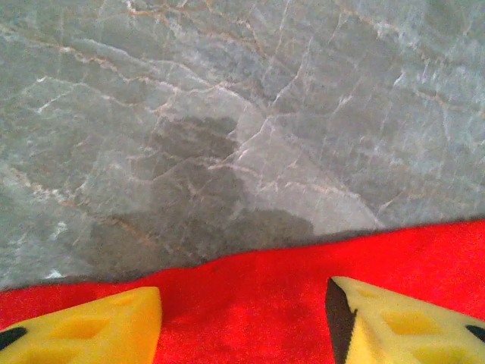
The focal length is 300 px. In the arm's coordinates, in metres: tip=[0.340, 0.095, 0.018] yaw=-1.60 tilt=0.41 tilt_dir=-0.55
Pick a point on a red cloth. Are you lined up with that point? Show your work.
Red cloth: pixel (251, 307)
Spot straight below the gripper: (238, 285)
Error right in the picture: about 0.004 m
Error up in the picture: about -0.008 m
Picture right, in the arm's axes = (cos(yaw), sin(yaw)) = (cos(-1.60), sin(-1.60)) = (-0.029, -1.000)
Picture up, in the arm's axes = (-sin(yaw), cos(yaw)) = (1.000, -0.029)
Move = error right * picture right + error up * picture up = 0.004 * (-0.029, -1.000) + (-0.008) * (1.000, -0.029) = (-0.008, -0.004) m
New position = tip + move = (0.340, 0.095) + (-0.008, -0.004) = (0.332, 0.091) m
Length of the move = sqrt((-0.008)^2 + (-0.004)^2) = 0.009 m
Lined up (within 0.02 m)? 0.009 < 0.02, so yes
